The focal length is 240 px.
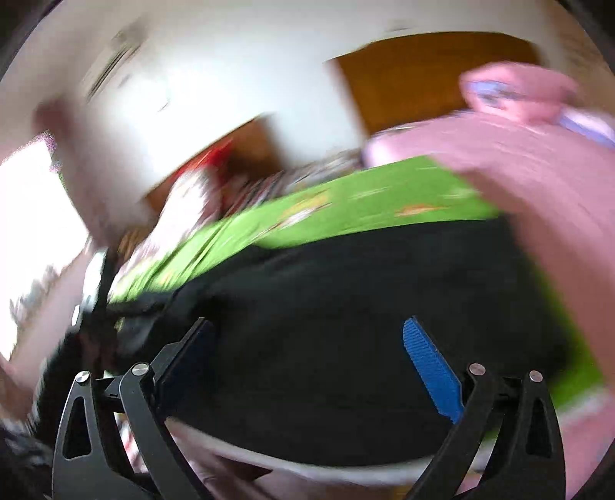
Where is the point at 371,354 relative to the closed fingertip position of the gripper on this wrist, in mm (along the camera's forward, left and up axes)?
(69, -55, -53)

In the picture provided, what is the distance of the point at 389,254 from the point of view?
27.5cm

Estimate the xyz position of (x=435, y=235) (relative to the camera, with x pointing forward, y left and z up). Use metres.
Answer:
(0.263, -0.154, 0.024)

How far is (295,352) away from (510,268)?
0.249 meters

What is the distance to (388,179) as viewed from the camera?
459 millimetres

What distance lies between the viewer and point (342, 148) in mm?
1513

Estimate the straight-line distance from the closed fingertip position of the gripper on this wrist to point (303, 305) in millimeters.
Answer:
154

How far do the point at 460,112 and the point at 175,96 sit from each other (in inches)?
78.52

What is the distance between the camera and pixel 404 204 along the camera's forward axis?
1.198 feet

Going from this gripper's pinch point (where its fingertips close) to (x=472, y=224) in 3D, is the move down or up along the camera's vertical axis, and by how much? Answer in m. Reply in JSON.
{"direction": "up", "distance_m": 0.075}

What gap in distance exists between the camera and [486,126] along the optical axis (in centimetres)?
72.6

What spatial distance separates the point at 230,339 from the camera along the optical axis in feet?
0.911

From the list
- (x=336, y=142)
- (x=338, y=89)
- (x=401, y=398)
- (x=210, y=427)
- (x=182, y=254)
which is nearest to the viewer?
(x=401, y=398)

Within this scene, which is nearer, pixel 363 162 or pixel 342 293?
pixel 342 293

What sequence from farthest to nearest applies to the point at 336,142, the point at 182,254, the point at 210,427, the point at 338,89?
1. the point at 336,142
2. the point at 338,89
3. the point at 182,254
4. the point at 210,427

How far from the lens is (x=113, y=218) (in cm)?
190.4

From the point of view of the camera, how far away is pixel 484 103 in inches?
32.81

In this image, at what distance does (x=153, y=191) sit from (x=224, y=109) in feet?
3.520

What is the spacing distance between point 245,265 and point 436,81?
1485 millimetres

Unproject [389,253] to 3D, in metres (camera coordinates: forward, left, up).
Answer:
(0.276, -0.096, 0.002)

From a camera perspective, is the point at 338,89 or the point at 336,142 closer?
the point at 338,89

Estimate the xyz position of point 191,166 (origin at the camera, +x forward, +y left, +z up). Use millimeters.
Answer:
(1542, 888, 665)

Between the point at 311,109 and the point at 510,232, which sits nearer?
the point at 510,232

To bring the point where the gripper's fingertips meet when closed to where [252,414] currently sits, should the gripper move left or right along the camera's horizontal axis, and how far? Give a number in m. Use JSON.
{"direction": "left", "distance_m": 0.057}

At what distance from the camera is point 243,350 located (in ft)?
0.849

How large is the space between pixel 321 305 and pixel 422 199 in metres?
0.243

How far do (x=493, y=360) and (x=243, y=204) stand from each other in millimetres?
1448
